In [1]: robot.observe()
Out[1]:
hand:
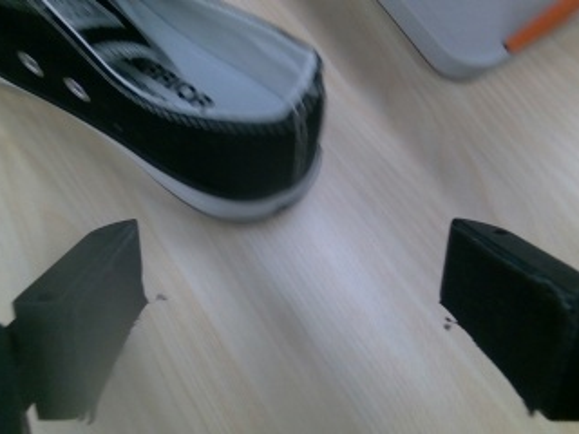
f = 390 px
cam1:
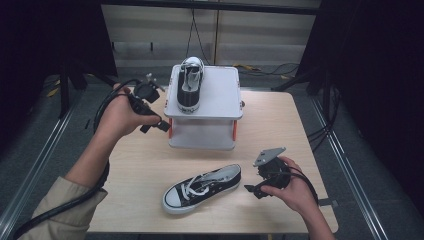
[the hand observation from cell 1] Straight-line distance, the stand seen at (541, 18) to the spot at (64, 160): 0.241 m.
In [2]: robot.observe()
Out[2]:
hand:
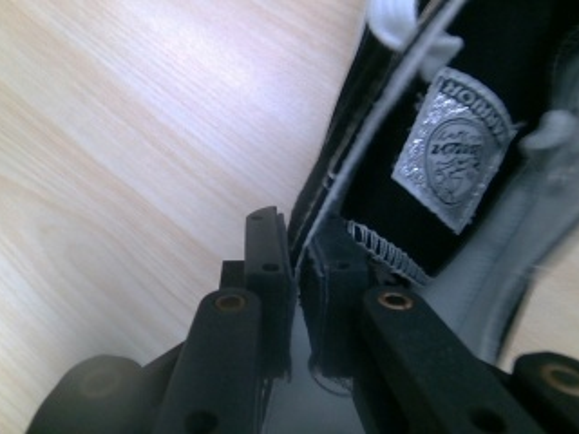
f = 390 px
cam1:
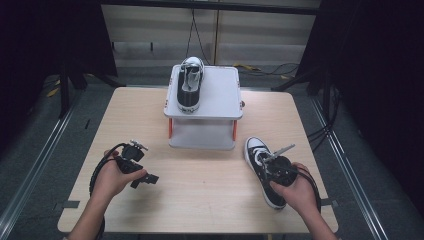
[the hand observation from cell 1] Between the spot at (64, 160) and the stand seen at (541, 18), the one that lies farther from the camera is the stand seen at (541, 18).
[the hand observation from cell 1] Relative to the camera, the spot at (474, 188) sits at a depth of 0.200 m.
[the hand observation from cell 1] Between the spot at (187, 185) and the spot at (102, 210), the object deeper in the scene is the spot at (102, 210).
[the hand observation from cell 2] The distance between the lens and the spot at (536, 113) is 0.146 m.
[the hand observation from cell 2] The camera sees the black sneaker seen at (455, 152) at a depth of 0.139 m.
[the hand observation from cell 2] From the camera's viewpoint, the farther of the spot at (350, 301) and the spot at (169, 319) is the spot at (169, 319).
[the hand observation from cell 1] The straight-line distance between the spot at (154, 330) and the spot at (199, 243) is 0.041 m.
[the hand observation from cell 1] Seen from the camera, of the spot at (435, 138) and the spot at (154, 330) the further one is the spot at (435, 138).
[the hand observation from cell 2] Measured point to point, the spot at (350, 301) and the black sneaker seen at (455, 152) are 0.083 m apart.
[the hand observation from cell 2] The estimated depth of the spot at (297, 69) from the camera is 0.161 m.
